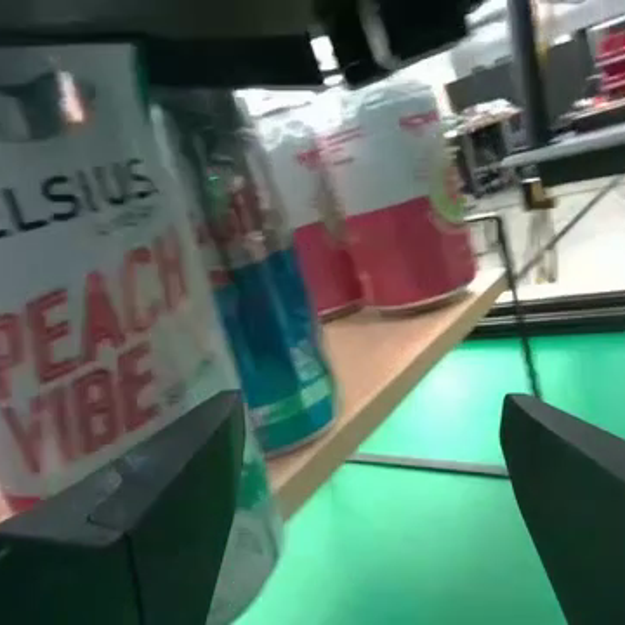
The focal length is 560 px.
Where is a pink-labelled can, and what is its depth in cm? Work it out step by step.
Location: (393, 172)
Edges: (345, 212), (457, 179)
Size in the image = sqrt((457 - 345)**2 + (212 - 179)**2) = 117 px
Physical size ~ 5.9 cm
Depth = focal length * physical size / size in the image = 560 * 5.9 / 117 = 28.2 cm
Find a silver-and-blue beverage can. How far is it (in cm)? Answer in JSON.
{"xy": [273, 328], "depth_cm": 18.2}
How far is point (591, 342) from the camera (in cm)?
54.1
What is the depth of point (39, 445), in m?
0.114
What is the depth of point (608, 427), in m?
0.406
